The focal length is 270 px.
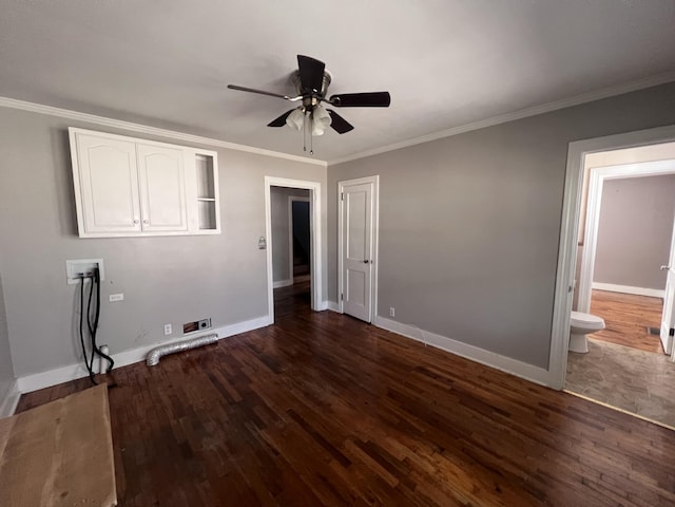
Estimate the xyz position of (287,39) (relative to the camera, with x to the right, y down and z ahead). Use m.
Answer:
(-0.28, -1.21, 1.51)

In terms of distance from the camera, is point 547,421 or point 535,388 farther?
point 535,388

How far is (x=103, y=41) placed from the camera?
1522 millimetres

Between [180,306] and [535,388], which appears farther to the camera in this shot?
[180,306]

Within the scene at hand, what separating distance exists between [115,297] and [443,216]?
12.3 ft

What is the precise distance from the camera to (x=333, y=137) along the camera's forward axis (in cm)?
320

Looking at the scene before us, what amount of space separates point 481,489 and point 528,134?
2.83m

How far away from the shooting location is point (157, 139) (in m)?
2.99

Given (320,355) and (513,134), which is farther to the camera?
(320,355)

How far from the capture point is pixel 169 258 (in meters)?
3.12

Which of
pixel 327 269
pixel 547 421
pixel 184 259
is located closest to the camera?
pixel 547 421

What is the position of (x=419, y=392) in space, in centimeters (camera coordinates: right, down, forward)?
(75, 128, 245)

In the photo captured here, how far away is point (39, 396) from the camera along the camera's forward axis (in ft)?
7.84

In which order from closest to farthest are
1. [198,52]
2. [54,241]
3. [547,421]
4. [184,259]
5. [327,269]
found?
[198,52] < [547,421] < [54,241] < [184,259] < [327,269]

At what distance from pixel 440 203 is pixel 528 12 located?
198 centimetres

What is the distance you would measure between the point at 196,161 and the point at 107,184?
996 millimetres

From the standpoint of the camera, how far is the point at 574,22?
1382 millimetres

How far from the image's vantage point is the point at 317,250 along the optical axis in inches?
180

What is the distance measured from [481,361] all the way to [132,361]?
3.87 meters

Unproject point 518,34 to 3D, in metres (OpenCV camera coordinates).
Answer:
(1.00, -1.21, 1.47)

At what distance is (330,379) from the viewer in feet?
8.70

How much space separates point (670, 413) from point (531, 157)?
2.38 metres

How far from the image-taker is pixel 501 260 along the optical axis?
2762 mm
